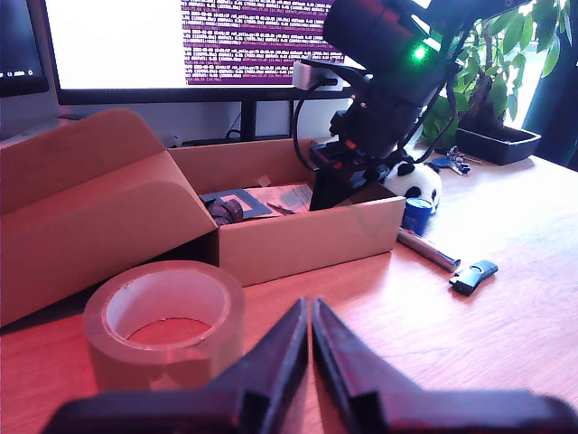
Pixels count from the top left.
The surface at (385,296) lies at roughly fifteen inches from the camera.
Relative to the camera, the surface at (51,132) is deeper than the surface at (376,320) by three inches.
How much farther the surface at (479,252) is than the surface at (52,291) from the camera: six inches.
